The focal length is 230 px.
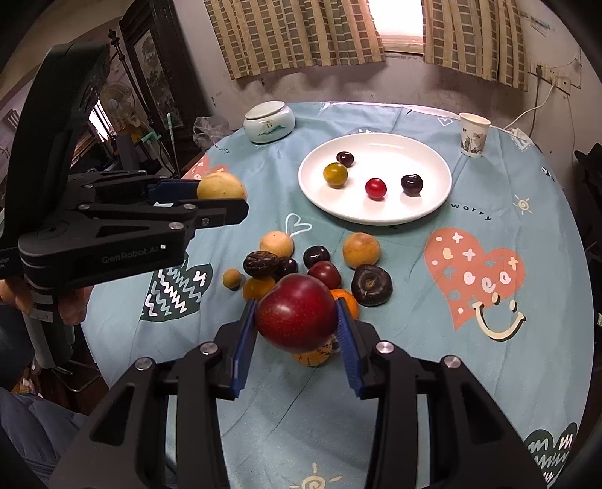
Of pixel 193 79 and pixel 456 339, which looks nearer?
pixel 456 339

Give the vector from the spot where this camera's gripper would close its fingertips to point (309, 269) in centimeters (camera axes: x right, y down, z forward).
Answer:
(1.3, -0.8, 15.3)

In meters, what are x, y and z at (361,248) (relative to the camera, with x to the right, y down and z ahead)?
(0.071, 0.003, 0.251)

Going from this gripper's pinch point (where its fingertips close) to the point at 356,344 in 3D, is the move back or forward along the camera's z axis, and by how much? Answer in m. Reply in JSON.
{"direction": "back", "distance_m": 0.053}

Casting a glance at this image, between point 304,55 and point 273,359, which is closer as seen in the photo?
point 273,359

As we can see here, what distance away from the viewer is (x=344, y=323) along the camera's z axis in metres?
0.09

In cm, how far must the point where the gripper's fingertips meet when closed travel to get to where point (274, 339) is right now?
3.5

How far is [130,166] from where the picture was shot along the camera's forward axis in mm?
1606

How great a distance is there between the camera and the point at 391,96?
0.88m

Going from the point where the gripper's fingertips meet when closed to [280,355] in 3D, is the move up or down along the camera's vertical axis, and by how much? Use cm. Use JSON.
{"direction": "down", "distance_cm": 8.2}

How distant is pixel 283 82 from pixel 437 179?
3.793ft

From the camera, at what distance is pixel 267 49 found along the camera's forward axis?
873 mm

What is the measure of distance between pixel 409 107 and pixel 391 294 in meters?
0.56

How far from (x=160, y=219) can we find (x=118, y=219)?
0.02 m

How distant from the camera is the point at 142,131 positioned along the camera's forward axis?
1.73 metres

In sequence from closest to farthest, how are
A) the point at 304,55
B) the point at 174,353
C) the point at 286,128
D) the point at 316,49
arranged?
the point at 174,353
the point at 286,128
the point at 316,49
the point at 304,55

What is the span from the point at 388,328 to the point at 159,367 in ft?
0.72

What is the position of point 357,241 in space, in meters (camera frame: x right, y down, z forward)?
(0.067, -0.005, 0.254)

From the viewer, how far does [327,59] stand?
734mm

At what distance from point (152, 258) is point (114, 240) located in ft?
0.06

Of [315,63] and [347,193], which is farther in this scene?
[315,63]

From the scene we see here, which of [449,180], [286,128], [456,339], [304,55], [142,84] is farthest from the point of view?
[142,84]

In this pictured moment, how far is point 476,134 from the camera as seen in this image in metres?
0.31

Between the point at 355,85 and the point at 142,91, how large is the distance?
1.66m

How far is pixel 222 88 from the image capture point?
1.26 meters

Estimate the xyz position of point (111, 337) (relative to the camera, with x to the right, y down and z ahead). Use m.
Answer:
(-0.328, 0.161, 0.282)

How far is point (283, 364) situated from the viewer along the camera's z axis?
224 mm
